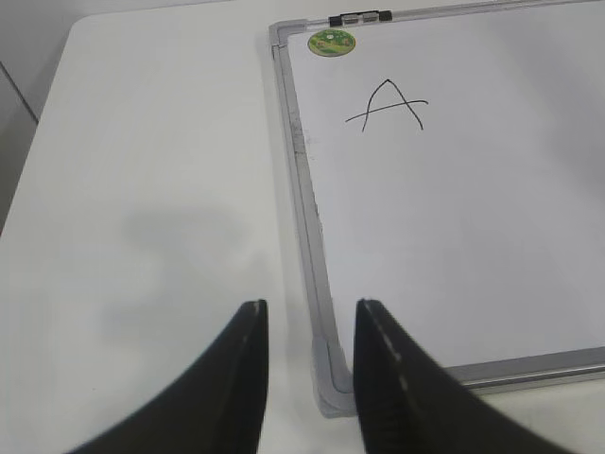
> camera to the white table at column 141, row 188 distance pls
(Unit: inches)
17.5 in from the camera.
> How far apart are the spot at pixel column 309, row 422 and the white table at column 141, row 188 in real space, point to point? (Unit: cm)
Around 26.4 cm.
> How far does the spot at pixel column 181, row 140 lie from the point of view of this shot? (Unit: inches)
It's about 19.1 in away.
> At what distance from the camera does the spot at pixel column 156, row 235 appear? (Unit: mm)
I'd estimate 411 mm.
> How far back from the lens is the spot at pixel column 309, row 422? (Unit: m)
0.311 m, roughly.
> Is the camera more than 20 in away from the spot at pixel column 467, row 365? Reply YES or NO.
NO
